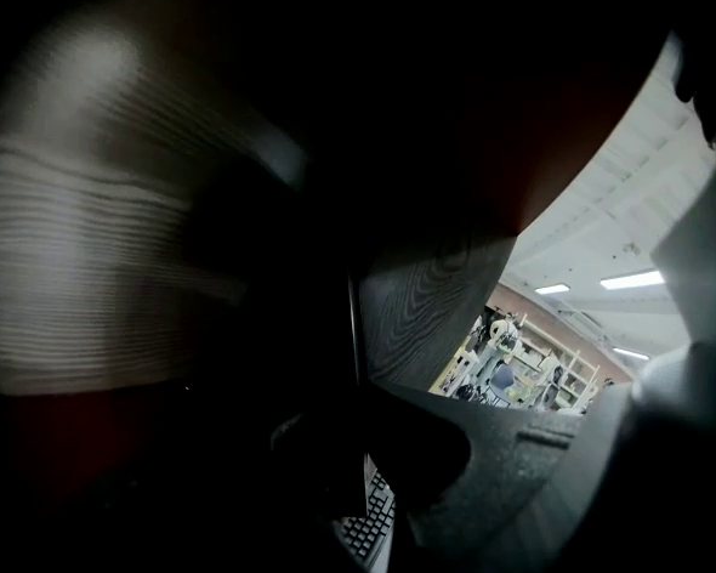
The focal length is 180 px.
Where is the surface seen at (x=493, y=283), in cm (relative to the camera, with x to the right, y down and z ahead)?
(10.9, -0.3, 13.0)

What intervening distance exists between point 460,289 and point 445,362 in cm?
6.2

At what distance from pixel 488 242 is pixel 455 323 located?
2.79 inches

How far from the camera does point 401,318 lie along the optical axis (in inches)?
5.93

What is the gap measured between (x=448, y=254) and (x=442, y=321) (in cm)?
5.4

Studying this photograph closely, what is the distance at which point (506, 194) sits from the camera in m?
0.086

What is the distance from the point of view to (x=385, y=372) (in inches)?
5.99

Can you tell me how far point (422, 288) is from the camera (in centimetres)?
14.6

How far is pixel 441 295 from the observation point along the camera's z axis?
14.1 centimetres

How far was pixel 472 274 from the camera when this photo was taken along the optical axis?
13.5cm

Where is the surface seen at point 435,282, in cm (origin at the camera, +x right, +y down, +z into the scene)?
(6.3, -0.4, 14.3)

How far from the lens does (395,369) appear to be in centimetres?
15.0

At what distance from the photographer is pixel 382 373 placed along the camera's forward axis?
0.501 feet

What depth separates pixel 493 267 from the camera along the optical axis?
0.130 meters

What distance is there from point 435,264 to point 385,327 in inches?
2.65

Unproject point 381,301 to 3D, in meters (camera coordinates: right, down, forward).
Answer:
(0.020, 0.013, 0.156)
